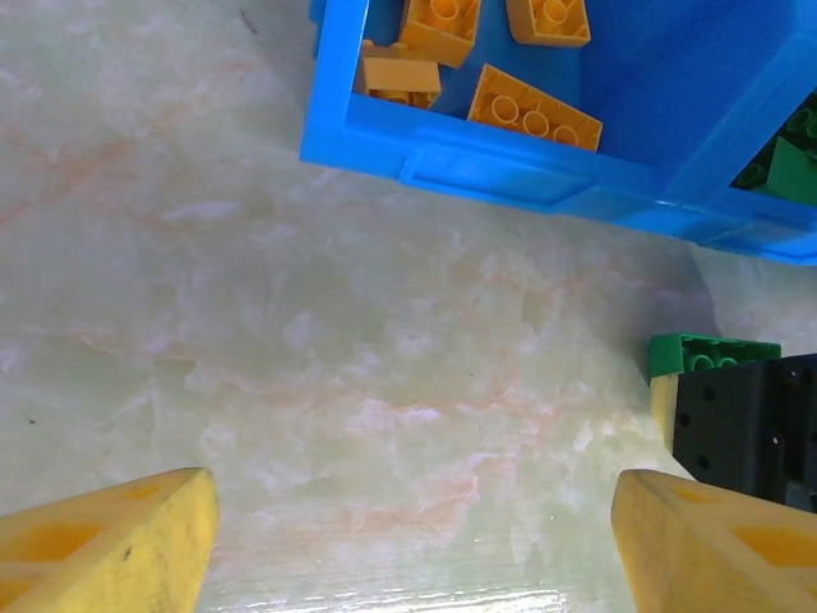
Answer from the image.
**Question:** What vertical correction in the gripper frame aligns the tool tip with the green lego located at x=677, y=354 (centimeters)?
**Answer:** down 6.4 centimeters

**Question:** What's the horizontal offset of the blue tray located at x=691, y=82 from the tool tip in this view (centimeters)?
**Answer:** right 10.6 centimeters

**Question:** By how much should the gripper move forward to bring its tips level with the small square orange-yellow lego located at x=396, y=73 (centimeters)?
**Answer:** 15.1 centimeters

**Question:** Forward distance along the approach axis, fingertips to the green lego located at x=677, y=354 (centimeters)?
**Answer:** 13.1 centimeters

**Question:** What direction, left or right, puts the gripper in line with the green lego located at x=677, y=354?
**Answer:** right

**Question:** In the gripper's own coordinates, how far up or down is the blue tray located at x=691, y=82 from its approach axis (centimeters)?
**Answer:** up 5.4 centimeters

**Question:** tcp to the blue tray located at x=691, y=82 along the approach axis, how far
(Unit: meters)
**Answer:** 0.145 meters

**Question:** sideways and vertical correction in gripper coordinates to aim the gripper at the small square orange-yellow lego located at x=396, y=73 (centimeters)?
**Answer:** left 0.9 centimeters, up 5.6 centimeters

